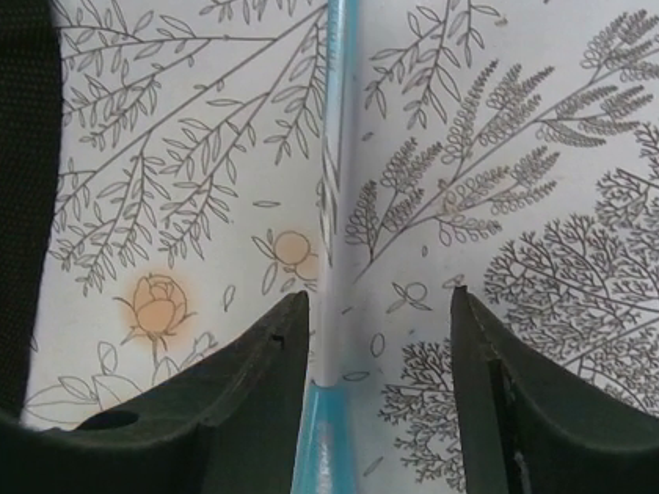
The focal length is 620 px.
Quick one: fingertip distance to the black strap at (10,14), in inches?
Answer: 4.8in
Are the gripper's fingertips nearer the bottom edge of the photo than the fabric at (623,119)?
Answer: Yes
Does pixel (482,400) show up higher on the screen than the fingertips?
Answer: No
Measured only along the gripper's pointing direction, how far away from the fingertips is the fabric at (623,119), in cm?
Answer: 4.1cm
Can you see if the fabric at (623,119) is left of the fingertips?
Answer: No
